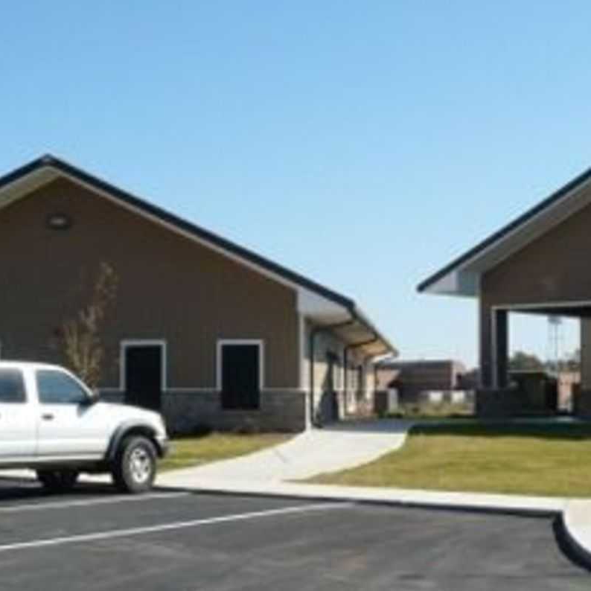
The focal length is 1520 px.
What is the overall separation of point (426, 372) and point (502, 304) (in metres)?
37.6

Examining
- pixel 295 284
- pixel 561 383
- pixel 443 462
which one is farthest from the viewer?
pixel 561 383

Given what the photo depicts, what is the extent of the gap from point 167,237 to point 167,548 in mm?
22046

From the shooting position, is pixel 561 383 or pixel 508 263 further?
pixel 561 383

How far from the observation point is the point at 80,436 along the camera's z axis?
20.5m

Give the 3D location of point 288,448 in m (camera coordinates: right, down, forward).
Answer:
(-0.14, 2.98, 29.64)

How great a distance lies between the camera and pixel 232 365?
3503 cm

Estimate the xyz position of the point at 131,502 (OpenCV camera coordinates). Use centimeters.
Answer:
(-210, 265, 1950)

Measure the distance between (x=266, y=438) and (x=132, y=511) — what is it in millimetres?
14662

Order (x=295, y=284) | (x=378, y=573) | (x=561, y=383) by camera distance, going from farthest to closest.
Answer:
1. (x=561, y=383)
2. (x=295, y=284)
3. (x=378, y=573)

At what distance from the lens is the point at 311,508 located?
61.3 ft

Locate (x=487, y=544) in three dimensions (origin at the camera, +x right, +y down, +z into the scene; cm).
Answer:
(187, 243, 1487)

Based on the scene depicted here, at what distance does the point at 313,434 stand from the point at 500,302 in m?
6.52

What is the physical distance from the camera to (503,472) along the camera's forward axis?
23249 mm

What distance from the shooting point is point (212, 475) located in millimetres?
23842

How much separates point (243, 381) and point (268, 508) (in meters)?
16.3

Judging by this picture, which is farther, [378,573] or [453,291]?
[453,291]

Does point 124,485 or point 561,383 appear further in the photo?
point 561,383

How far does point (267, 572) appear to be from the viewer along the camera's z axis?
12655 millimetres

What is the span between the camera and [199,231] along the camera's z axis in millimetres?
34938

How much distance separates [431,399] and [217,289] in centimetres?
3126

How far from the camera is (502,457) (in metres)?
25.7

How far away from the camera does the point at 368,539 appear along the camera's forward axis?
49.8ft
